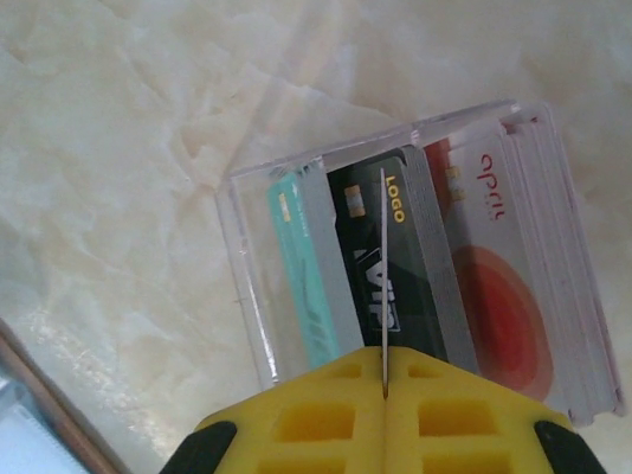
Q1. Which way should I jog the tool to line it up with the teal credit card, left or right?
A1. left

Q2. Tell me the distance from the camera to the teal credit card. Use metres. Leave out the unit.
A2. 0.169

